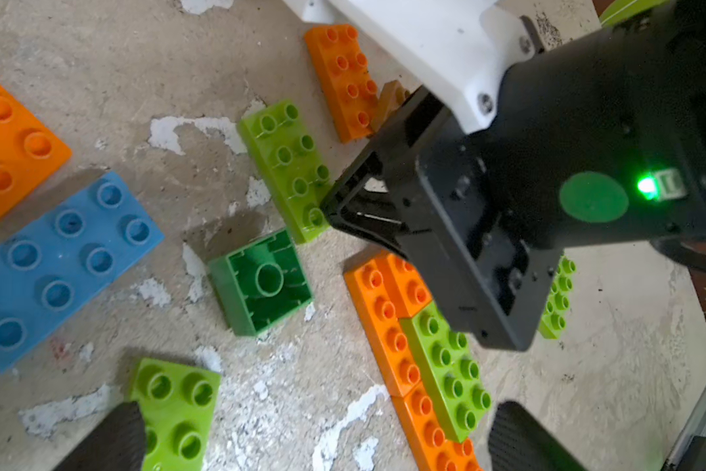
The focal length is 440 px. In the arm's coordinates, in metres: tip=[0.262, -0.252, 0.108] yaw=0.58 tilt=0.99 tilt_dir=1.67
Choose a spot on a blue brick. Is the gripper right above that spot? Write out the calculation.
Blue brick: pixel (50, 269)
Where the gripper would land: (188, 401)
Error right in the picture ≈ -0.050 m
Error up in the picture ≈ 0.040 m
Picture right, in the arm's axes = (cos(yaw), sin(yaw)) = (cos(0.58), sin(0.58)) = (0.836, 0.548)
Picture up, in the arm's axes = (-sin(yaw), cos(yaw)) = (-0.548, 0.836)
Move = error right × picture right + error up × picture up = -0.050 × (0.836, 0.548) + 0.040 × (-0.548, 0.836) = (-0.064, 0.006) m
Goal = tip + move = (0.262, -0.252) + (-0.064, 0.006) = (0.198, -0.246) m
Distance to move = √((-0.064)² + 0.006²) = 0.064 m
Lined up (within 0.02 m)? 0.064 ≥ 0.02, so no
